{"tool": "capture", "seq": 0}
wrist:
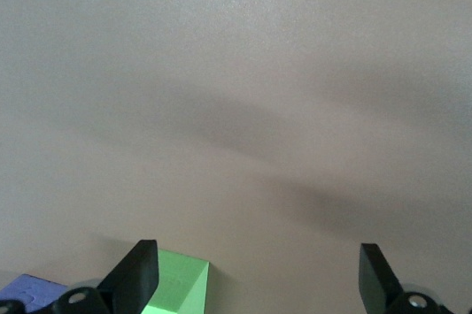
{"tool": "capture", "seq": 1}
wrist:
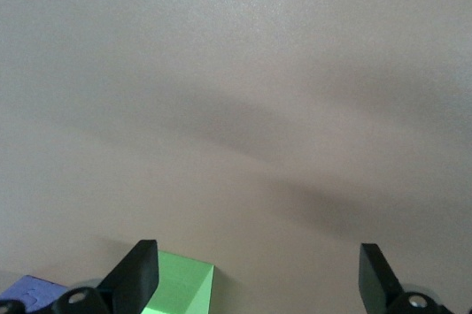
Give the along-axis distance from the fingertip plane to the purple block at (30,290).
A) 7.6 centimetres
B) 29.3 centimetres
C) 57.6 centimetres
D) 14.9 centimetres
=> D
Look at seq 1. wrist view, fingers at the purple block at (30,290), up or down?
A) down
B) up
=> A
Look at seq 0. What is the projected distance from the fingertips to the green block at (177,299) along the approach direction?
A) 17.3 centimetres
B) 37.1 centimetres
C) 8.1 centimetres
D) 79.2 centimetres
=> C
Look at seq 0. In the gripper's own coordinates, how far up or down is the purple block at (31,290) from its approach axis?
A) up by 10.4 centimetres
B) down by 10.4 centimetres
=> B
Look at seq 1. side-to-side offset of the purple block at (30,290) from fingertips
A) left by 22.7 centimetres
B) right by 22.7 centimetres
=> A
